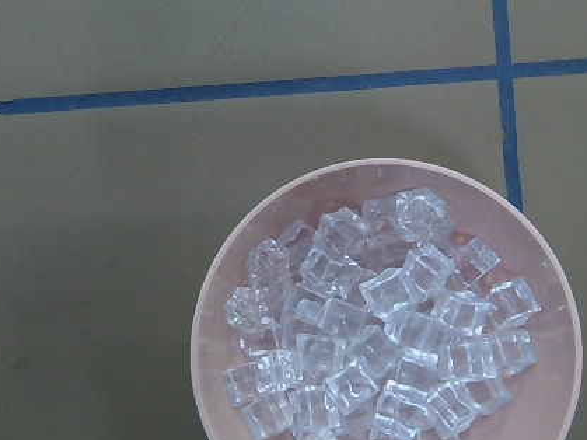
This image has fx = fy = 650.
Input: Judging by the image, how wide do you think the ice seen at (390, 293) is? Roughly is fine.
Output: 28 millimetres
